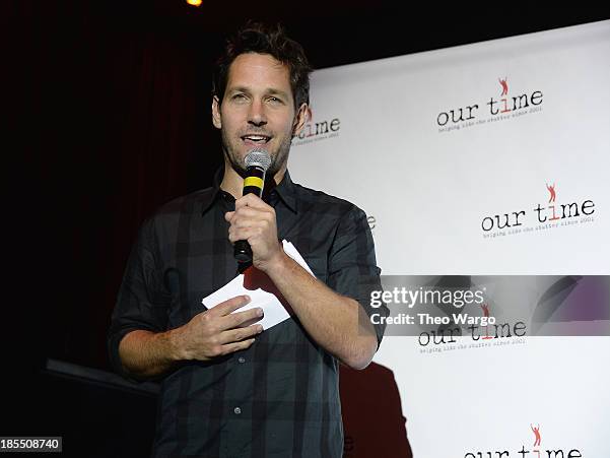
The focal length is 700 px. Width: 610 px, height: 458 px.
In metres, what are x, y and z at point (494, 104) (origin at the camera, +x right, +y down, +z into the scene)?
(0.90, -0.59, 3.34)

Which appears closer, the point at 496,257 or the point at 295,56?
the point at 295,56

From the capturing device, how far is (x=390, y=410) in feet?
10.4

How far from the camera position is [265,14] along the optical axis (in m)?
3.96

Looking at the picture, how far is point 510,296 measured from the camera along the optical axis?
121 inches

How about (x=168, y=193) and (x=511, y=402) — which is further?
(x=168, y=193)

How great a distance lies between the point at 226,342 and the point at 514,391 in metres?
1.94

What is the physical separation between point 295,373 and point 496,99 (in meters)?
2.25

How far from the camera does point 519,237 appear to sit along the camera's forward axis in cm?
312

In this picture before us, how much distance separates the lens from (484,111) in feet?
11.0

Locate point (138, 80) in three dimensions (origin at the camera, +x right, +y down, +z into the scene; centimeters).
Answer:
(-94, -83, 396)

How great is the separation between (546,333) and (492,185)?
0.71 m

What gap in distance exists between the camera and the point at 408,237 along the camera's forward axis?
10.9ft

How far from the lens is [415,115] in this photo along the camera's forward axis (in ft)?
11.4

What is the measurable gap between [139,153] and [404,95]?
1.48 metres

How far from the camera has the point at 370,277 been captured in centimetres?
159

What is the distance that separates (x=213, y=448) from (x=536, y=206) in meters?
2.13

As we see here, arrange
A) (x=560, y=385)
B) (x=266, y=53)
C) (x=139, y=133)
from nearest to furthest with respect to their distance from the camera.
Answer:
(x=266, y=53)
(x=560, y=385)
(x=139, y=133)

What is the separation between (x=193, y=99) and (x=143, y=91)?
14.5 inches

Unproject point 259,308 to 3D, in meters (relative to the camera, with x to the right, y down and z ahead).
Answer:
(-0.09, 0.16, 1.46)

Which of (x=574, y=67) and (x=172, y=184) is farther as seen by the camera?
(x=172, y=184)

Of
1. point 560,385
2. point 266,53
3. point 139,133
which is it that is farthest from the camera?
point 139,133

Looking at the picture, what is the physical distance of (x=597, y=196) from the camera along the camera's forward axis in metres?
3.05
